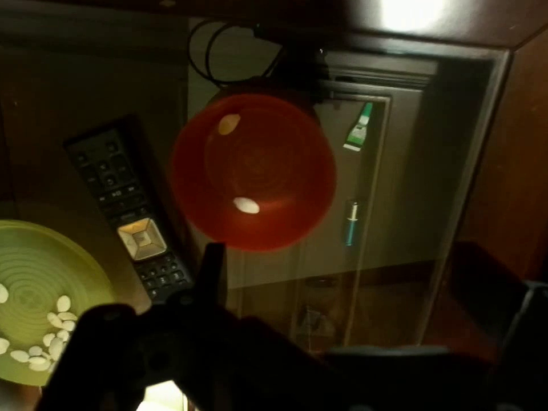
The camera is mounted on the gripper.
> How far is it from the orange bowl at (x=260, y=165) over to the black remote at (x=125, y=205)?
[a] 8.0 centimetres
[b] 11.2 centimetres
b
> How far is it from the yellow plate at (x=32, y=265) over to the surface at (x=139, y=265)?
[a] 83.1 centimetres
[b] 22.2 centimetres
[c] 42.9 centimetres
[d] 11.5 centimetres
d
> How far is it from the surface at (x=151, y=117) over to the surface at (x=373, y=61)?
[a] 35.9 centimetres
[b] 71.4 centimetres
[c] 18.0 centimetres
c
> How far is it from the surface at (x=301, y=225) over to the surface at (x=58, y=221)?
[a] 49.5 centimetres
[b] 22.6 centimetres
b
